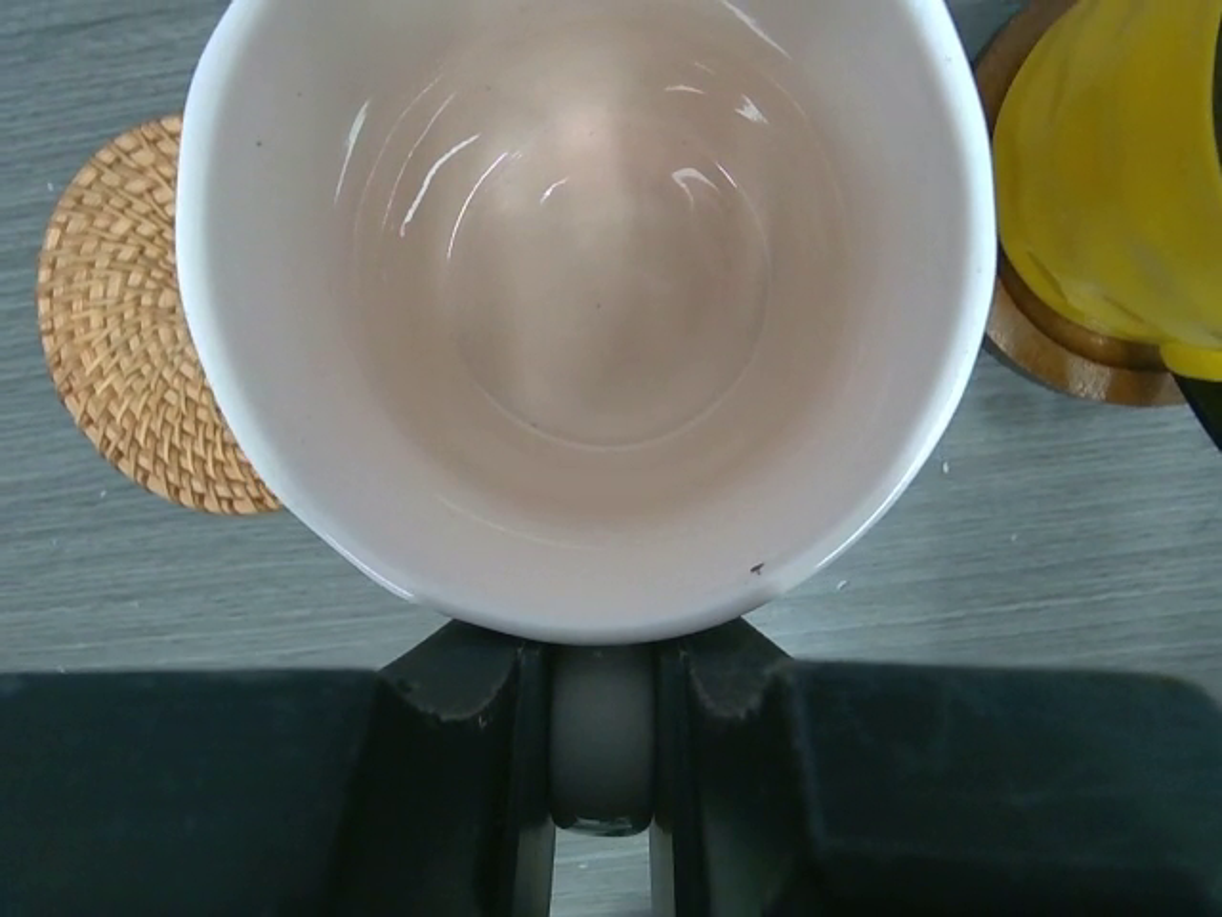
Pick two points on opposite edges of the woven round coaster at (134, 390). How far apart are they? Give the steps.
True size ≈ 9.4 cm
Edge pixels: (93, 158), (180, 503)
Size in pixels = √((180 − 93)² + (503 − 158)²) = 356 px
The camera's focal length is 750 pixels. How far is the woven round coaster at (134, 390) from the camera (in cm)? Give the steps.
Distance = focal length × true size / size in pixels = 750 × 9.4 / 356 = 19.8 cm
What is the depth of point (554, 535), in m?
0.109
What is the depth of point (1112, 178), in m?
0.124
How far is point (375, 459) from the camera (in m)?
0.100
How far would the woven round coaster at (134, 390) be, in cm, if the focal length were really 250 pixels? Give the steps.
Distance = focal length × true size / size in pixels = 250 × 9.4 / 356 = 6.6 cm
